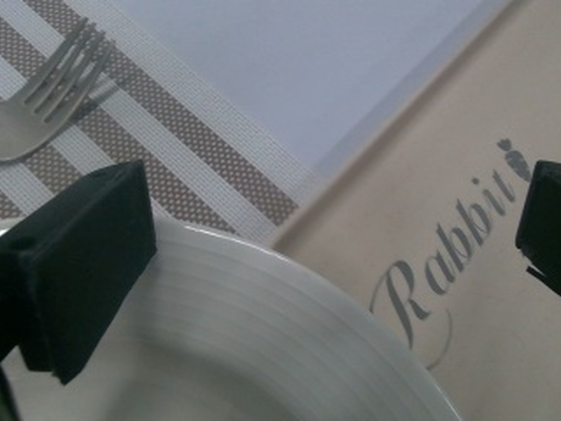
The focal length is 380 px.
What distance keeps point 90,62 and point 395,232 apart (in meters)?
0.141

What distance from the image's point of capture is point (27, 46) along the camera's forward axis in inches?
6.45

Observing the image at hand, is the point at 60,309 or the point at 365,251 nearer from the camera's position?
the point at 60,309

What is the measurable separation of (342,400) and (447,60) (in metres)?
0.146

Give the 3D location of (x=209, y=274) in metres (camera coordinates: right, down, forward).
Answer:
(-0.018, 0.017, 0.101)

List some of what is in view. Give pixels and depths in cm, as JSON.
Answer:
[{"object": "fork", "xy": [23, 118], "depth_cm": 15.3}]

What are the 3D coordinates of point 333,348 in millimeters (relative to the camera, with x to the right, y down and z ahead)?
(14, 35, 96)

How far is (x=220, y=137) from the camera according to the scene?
0.152 meters

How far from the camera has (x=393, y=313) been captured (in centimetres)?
12.8

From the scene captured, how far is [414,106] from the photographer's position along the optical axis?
15.4 centimetres

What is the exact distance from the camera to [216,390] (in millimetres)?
105

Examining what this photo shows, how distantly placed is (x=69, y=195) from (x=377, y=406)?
84 millimetres

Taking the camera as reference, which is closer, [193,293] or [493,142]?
[193,293]

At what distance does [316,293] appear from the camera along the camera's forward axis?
9.9cm

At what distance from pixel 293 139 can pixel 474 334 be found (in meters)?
0.098

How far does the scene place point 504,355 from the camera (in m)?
0.125

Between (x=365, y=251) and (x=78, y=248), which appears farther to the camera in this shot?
(x=365, y=251)

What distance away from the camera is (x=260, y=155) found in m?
0.150
